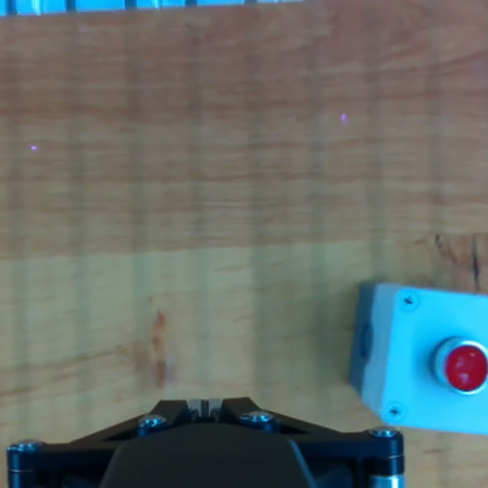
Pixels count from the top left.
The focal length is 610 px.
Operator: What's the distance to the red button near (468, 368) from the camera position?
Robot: Estimated at 31.7 cm.
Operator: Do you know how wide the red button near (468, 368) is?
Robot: About 2.3 cm.
